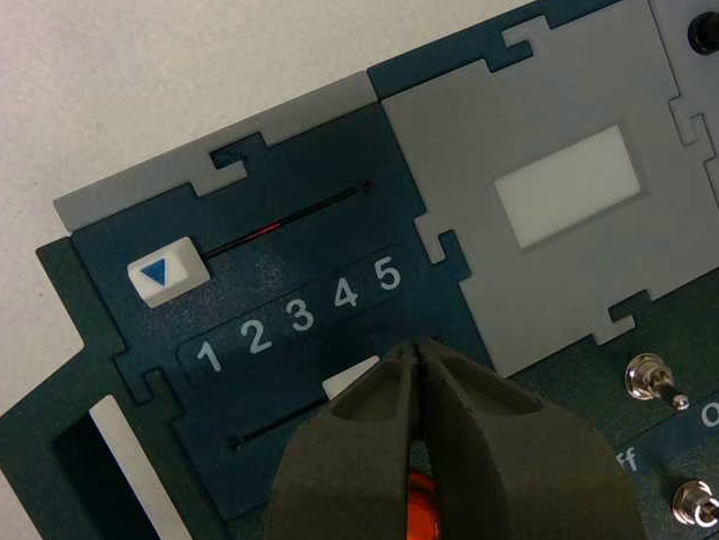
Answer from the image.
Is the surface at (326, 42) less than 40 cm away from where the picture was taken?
yes
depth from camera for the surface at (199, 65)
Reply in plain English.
About 22.7 cm from the camera.
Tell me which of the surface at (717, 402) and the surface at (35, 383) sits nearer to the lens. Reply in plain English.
The nearer one is the surface at (717, 402).
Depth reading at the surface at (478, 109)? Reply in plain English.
About 15.7 cm from the camera.
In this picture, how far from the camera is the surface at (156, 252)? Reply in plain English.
13.9 cm from the camera.
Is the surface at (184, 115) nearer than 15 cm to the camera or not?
no
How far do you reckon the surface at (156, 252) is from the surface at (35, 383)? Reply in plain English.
approx 13.8 cm
